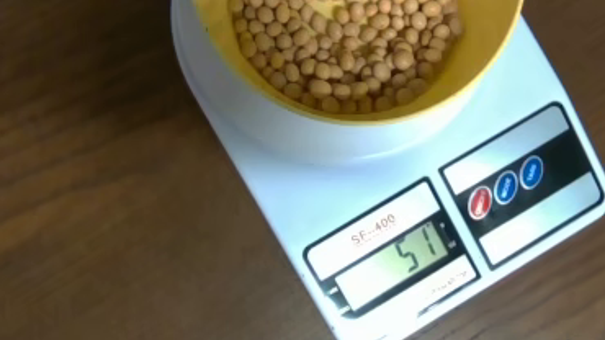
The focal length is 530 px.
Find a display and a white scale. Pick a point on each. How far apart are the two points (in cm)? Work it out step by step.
Display: pixel (417, 250), depth ~ 24.7 cm
White scale: pixel (471, 201), depth ~ 24.8 cm
Gap across the image ~ 3.4 cm
Depth gap = 24.8 - 24.7 = 0.1 cm
Distance = sqrt(gap across the image**2 + depth gap**2) = sqrt(3.4**2 + 0.1**2) = 3.4 cm
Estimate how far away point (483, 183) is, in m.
0.25
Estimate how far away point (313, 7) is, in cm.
21.5
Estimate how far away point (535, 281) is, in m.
0.27
